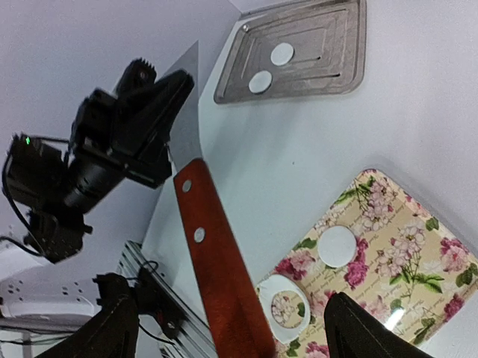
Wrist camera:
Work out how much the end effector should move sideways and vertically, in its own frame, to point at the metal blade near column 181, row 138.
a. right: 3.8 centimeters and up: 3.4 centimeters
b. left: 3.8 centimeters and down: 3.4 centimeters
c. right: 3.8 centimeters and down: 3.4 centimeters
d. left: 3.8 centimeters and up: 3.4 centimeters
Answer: d. left: 3.8 centimeters and up: 3.4 centimeters
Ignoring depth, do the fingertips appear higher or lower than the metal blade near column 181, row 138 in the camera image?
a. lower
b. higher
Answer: a. lower
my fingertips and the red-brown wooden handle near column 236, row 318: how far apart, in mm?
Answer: 6 millimeters
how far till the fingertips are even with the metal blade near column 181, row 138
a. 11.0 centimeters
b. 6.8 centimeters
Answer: a. 11.0 centimeters
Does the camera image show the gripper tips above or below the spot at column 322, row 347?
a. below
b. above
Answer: b. above
